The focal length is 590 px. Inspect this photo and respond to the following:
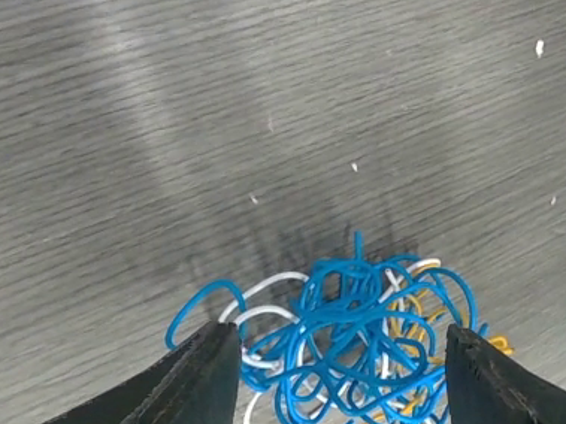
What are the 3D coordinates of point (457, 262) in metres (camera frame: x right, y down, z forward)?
(0.067, 0.019, 0.219)

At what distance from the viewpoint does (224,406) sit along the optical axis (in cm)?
13.4

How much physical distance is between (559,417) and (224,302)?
0.124m

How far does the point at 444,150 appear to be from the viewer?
0.657 ft

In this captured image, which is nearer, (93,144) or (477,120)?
(93,144)

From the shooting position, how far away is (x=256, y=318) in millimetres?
193

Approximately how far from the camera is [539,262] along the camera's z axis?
0.236 metres

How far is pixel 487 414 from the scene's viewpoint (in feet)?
0.322

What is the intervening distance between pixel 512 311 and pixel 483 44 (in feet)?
0.371

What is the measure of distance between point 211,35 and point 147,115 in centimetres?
2.7

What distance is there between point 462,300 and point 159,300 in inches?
4.65

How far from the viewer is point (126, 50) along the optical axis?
155 mm

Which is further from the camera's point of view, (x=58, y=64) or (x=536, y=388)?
(x=58, y=64)

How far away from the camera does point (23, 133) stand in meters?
0.153

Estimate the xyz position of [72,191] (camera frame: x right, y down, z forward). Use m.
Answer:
(-0.054, -0.005, 0.161)

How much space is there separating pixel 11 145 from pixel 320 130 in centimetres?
8.3

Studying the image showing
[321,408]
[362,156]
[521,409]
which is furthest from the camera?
[321,408]

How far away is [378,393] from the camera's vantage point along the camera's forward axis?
18.7cm

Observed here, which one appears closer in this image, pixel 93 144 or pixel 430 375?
pixel 93 144

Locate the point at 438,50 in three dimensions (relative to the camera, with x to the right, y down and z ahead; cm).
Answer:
(5.0, -5.2, 18.7)

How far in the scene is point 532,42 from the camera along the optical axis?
20.0 centimetres

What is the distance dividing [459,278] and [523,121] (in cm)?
6.2

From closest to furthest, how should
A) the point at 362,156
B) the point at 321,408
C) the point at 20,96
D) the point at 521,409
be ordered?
1. the point at 521,409
2. the point at 20,96
3. the point at 362,156
4. the point at 321,408
